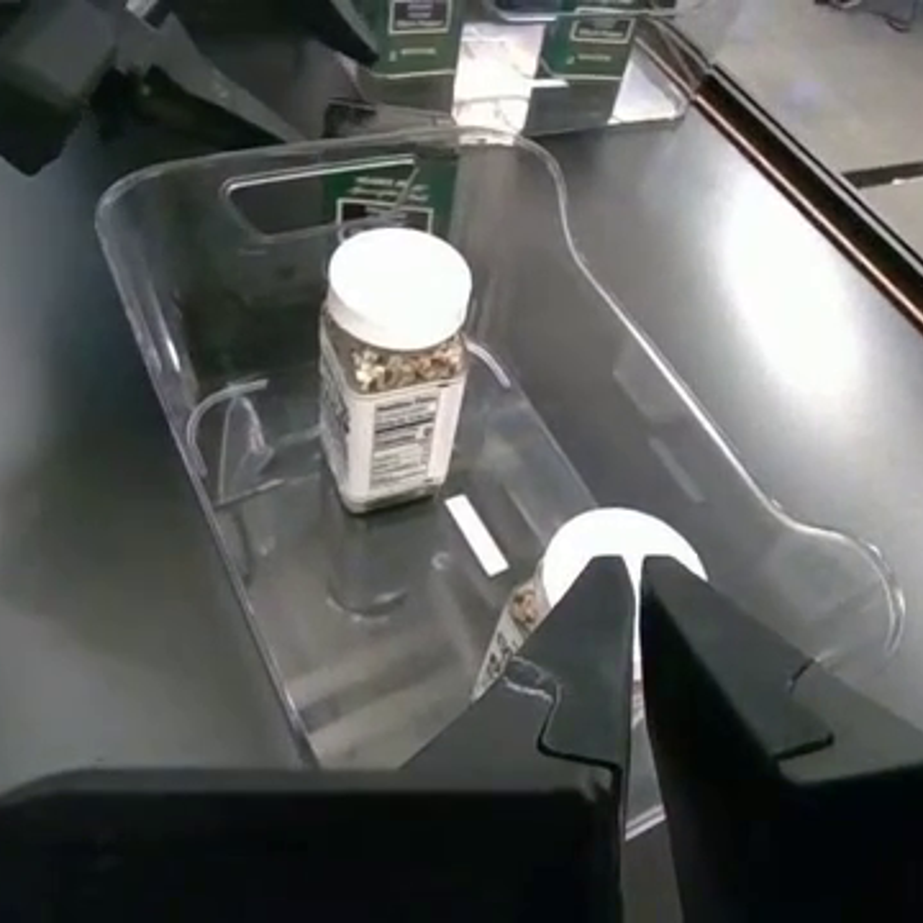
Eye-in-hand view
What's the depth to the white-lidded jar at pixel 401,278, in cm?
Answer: approximately 27cm
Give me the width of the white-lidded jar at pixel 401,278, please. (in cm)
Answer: approximately 5cm
